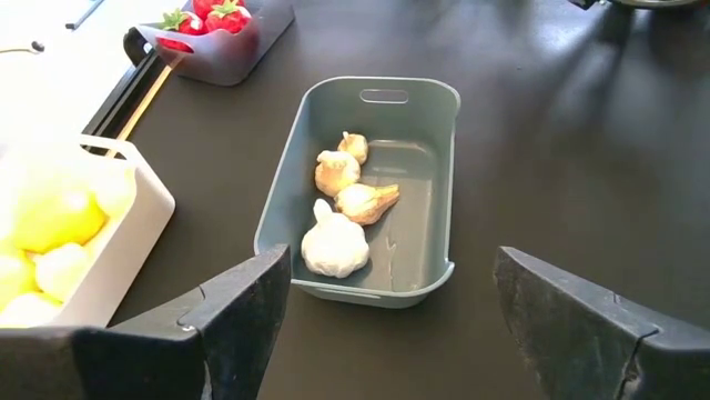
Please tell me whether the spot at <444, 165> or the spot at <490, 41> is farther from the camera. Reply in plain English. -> It's the spot at <490, 41>.
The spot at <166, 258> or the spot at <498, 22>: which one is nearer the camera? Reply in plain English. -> It looks like the spot at <166, 258> is nearer.
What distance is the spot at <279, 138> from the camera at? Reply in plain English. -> Roughly 42.5 cm from the viewpoint.
